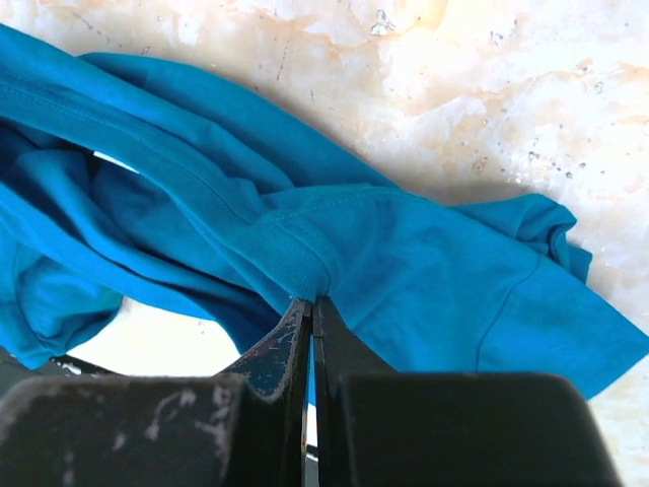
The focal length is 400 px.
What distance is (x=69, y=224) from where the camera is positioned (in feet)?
0.646

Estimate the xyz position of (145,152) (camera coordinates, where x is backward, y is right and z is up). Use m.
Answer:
(-0.185, -0.084, 0.044)

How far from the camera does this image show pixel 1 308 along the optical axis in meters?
0.221

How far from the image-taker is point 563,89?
193 millimetres

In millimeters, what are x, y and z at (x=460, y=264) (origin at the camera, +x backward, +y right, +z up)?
(-193, 66, -8)

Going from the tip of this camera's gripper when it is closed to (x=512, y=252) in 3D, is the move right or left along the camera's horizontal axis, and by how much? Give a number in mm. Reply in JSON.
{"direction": "right", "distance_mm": 93}

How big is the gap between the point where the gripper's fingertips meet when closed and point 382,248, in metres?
0.053

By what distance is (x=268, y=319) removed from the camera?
211mm

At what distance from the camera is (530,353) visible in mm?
203

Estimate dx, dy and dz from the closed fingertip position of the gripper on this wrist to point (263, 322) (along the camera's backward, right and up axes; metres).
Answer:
(-0.062, -0.029, -0.020)

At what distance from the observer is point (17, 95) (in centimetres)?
18.1

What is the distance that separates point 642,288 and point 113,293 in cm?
30.6

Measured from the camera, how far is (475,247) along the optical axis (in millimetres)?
188

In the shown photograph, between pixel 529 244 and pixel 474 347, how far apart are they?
60 millimetres

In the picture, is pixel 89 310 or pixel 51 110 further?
pixel 89 310

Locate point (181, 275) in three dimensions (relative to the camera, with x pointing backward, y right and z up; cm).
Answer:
(-20.0, -7.2, -1.4)

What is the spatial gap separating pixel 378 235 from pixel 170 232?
0.104 metres

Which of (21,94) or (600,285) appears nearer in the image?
(21,94)

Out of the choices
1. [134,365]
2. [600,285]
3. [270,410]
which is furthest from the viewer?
[134,365]

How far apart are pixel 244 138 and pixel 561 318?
0.186 m

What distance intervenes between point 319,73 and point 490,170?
106mm

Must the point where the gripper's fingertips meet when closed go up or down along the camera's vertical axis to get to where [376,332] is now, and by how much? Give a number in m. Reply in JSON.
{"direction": "down", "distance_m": 0.023}

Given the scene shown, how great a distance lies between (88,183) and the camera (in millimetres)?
207

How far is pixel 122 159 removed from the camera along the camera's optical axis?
0.598ft

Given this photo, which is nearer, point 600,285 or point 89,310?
point 600,285

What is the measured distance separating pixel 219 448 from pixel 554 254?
0.205 metres

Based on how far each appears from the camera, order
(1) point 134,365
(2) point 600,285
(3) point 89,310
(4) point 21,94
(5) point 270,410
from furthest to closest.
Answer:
(1) point 134,365, (3) point 89,310, (2) point 600,285, (4) point 21,94, (5) point 270,410
